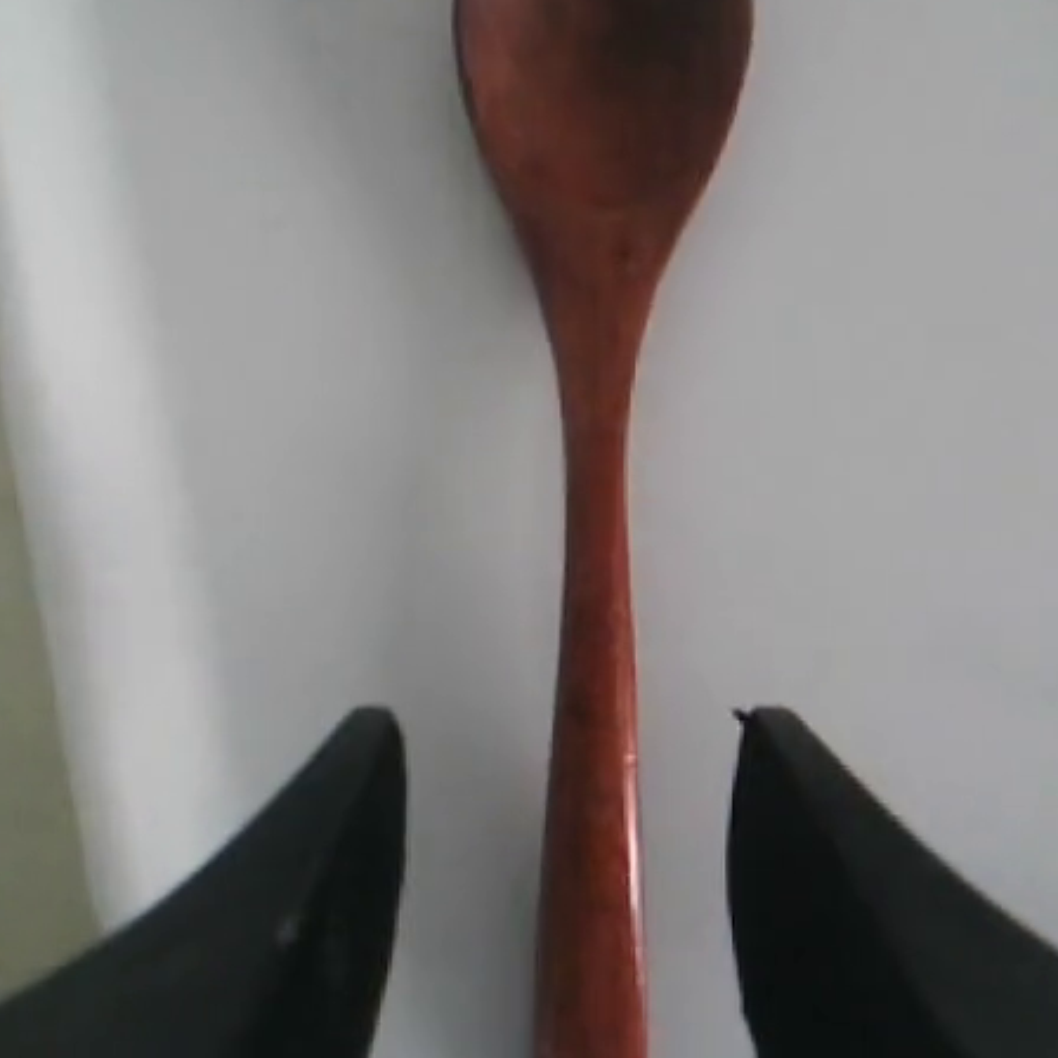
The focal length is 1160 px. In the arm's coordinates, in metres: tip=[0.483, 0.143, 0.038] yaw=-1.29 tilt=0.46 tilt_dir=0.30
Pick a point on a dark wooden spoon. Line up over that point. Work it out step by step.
Dark wooden spoon: pixel (598, 69)
Spot straight below the gripper: (574, 751)
Offset right in the image ≈ 0.002 m
Offset up in the image ≈ 0.091 m
Image right, in the arm's axes = (cos(yaw), sin(yaw)) = (cos(-1.29), sin(-1.29)) = (0.277, -0.961)
Image up, in the arm's axes = (-sin(yaw), cos(yaw)) = (0.961, 0.277)
Move = offset right × image right + offset up × image up = 0.002 × (0.277, -0.961) + 0.091 × (0.961, 0.277) = (0.088, 0.023) m
Goal = tip + move = (0.483, 0.143) + (0.088, 0.023) = (0.571, 0.166) m
Length of the move = √(0.088² + 0.023²) = 0.091 m
Already lined up (within 0.02 m)? 0.091 ≥ 0.02, so no
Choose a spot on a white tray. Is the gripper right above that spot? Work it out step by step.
White tray: pixel (997, 294)
Spot straight below the gripper: (574, 751)
Offset right in the image ≈ 0.062 m
Offset up in the image ≈ 0.066 m
Image right, in the arm's axes = (cos(yaw), sin(yaw)) = (cos(-1.29), sin(-1.29)) = (0.277, -0.961)
Image up, in the arm's axes = (-sin(yaw), cos(yaw)) = (0.961, 0.277)
Move = offset right × image right + offset up × image up = 0.062 × (0.277, -0.961) + 0.066 × (0.961, 0.277) = (0.081, -0.041) m
Goal = tip + move = (0.483, 0.143) + (0.081, -0.041) = (0.564, 0.102) m
Length of the move = √(0.081² + (-0.041)²) = 0.091 m
Lined up (within 0.02 m)? 0.091 ≥ 0.02, so no
